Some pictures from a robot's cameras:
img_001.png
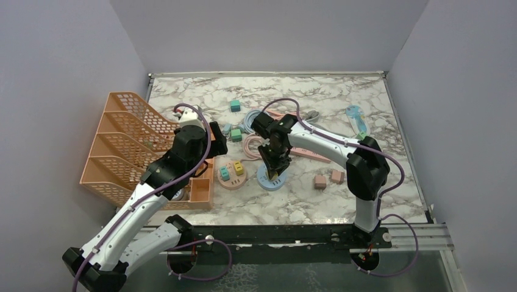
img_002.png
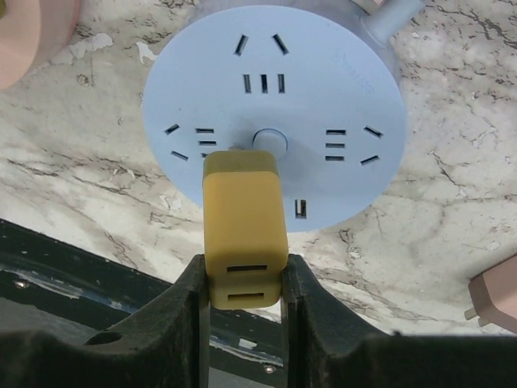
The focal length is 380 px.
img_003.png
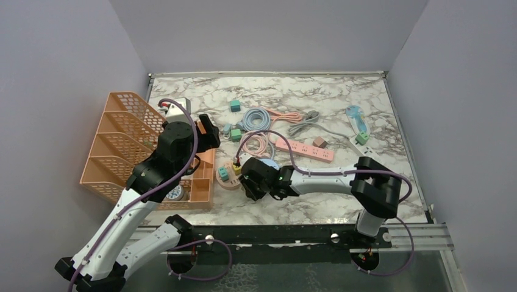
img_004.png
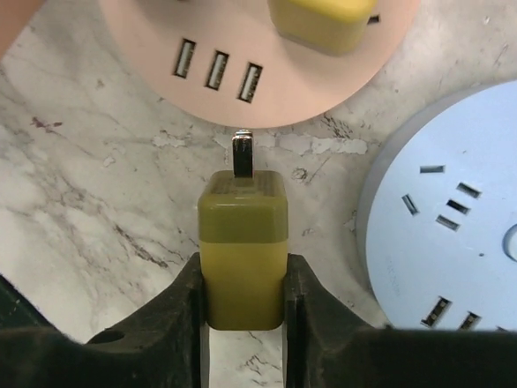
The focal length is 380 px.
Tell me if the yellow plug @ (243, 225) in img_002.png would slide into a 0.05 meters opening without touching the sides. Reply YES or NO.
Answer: YES
